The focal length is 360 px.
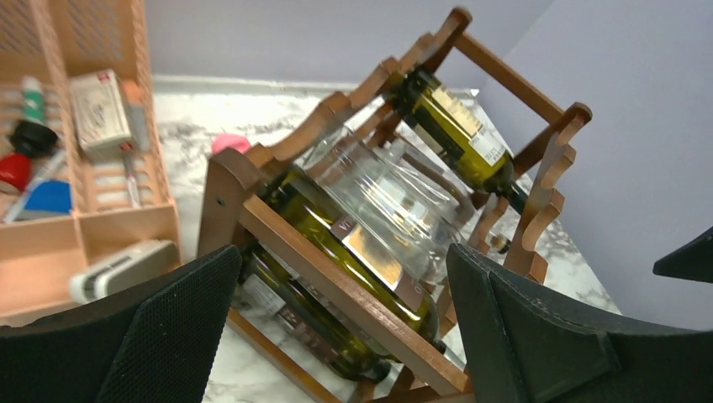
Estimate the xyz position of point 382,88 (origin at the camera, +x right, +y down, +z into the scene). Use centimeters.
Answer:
(2.3, -11.5, 35.7)

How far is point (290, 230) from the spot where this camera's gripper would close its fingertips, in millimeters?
89

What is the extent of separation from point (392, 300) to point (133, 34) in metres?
0.46

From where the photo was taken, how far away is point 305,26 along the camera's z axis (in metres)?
0.59

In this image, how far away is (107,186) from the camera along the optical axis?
437mm

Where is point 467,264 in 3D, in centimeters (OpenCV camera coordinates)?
(3.7, 2.0, 12.5)

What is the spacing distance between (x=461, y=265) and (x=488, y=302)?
0.03 m

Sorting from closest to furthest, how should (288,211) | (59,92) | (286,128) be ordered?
1. (288,211)
2. (59,92)
3. (286,128)

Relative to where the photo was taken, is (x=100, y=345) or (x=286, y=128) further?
(x=286, y=128)

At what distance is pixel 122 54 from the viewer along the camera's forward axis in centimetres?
47.4

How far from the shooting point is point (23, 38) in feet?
1.37

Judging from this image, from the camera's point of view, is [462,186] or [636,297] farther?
[636,297]

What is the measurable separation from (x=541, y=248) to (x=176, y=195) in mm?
651

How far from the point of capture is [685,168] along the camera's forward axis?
2.092 ft

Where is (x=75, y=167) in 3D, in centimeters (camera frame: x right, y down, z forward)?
(-29.8, -4.0, 37.7)

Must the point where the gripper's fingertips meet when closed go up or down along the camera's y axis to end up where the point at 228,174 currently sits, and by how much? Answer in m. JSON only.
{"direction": "up", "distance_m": 0.037}

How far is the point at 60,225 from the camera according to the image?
1.076 ft

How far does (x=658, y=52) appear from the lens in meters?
0.65

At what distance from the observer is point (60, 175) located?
1.369 ft

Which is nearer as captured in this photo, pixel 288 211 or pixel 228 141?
pixel 288 211

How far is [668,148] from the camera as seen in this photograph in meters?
0.65

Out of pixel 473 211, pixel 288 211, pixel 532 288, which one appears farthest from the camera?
pixel 473 211

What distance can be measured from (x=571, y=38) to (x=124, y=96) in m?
0.84

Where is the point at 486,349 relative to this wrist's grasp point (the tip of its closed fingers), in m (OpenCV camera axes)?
(0.045, 0.024, -0.041)

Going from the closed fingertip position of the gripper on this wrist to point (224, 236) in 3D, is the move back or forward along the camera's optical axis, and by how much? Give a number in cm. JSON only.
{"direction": "forward", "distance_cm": 10.8}

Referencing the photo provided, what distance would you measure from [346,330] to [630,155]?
680 millimetres

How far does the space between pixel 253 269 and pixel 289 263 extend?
139mm
